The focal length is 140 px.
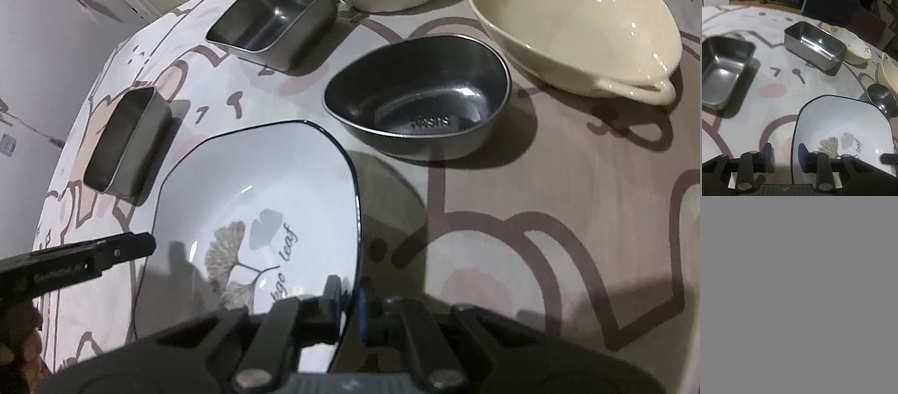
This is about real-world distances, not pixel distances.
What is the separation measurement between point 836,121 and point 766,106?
11.3cm

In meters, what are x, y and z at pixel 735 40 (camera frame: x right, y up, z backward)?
(-0.112, 0.107, -0.212)

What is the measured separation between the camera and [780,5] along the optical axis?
5.350ft

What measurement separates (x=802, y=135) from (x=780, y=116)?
2.15 inches

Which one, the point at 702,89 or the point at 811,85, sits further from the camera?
the point at 811,85

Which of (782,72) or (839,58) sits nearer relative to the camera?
(782,72)

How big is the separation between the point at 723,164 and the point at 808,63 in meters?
0.27

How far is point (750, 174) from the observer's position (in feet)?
0.21

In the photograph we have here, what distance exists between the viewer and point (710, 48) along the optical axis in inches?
8.00

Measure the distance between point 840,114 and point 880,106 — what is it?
0.564 feet

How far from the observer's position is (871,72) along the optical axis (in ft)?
1.28

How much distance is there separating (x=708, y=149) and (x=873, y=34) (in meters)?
2.28

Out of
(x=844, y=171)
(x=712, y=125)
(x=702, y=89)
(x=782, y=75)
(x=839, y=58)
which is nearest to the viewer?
(x=844, y=171)

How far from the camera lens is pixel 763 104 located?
21.3cm

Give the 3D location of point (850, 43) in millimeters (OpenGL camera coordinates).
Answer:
(173, 186, -418)

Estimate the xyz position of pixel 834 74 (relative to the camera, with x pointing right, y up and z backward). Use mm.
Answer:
(79, 55, -310)

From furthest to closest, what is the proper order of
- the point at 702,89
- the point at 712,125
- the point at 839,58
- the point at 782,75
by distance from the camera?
the point at 839,58 → the point at 782,75 → the point at 702,89 → the point at 712,125

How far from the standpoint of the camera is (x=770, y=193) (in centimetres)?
4.9

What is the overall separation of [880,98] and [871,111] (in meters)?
0.14

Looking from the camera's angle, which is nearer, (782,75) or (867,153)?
(867,153)

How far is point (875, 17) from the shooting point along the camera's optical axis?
4.833 ft

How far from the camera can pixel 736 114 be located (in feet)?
0.62

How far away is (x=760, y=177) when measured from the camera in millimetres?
154
